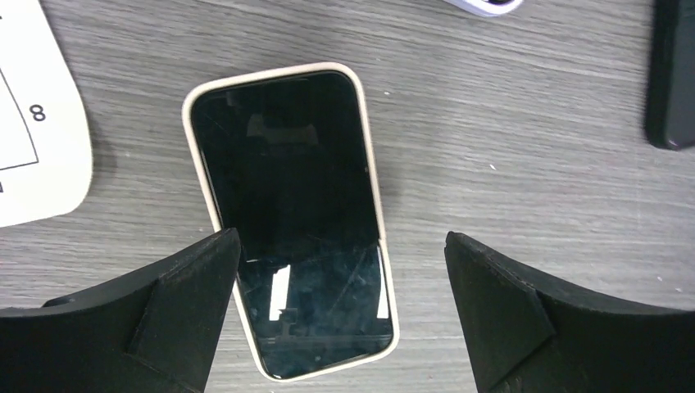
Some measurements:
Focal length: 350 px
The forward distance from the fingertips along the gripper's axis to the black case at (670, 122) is 2.6 inches.
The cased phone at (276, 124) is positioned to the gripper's left.
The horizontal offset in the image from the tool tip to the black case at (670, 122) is 6.8 inches to the right.
